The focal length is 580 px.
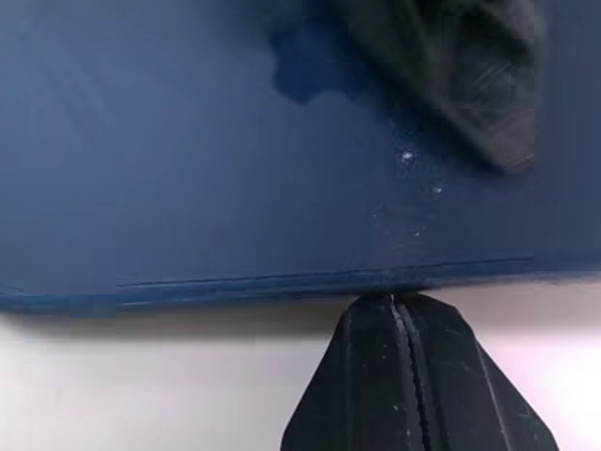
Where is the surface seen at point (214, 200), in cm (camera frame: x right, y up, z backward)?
(-1.3, 0.4, -9.0)

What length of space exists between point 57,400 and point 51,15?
6.2 cm

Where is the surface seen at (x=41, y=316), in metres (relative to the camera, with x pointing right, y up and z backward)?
(-0.040, -0.014, -0.091)

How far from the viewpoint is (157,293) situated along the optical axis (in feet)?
0.29

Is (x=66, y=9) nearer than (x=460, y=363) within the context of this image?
No

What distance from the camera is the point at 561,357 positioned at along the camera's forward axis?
10.1 centimetres

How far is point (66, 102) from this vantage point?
0.304 ft

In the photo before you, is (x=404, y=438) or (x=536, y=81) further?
(x=536, y=81)

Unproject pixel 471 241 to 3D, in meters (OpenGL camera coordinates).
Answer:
(0.027, -0.002, -0.090)

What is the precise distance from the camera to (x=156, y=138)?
0.09 m

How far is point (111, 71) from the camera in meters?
0.09

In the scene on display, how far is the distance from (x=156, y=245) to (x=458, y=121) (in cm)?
5.0

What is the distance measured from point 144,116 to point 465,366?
0.06 m

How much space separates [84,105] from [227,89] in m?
0.02

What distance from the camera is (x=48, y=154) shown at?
91mm

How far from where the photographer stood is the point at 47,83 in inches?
3.67

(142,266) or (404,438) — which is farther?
(142,266)

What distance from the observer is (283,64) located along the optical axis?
0.309ft

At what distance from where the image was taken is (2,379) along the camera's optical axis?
9.5cm
